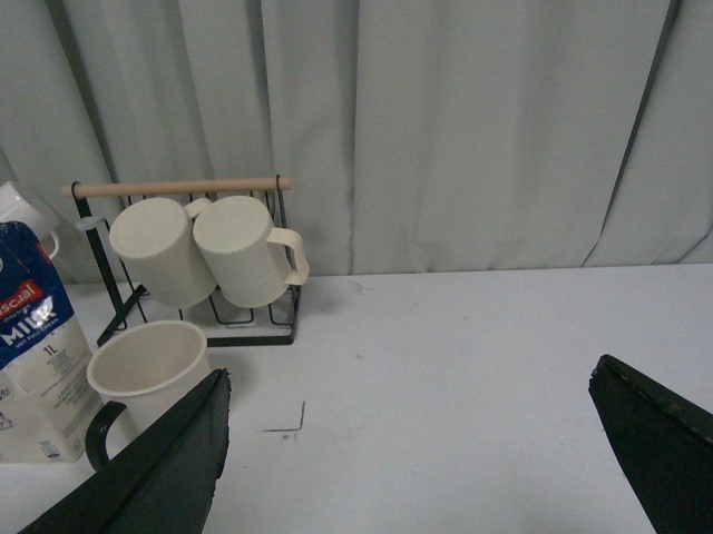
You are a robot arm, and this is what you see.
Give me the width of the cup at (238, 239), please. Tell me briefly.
Measured across, the cup at (238, 239) comes to 0.080 m.
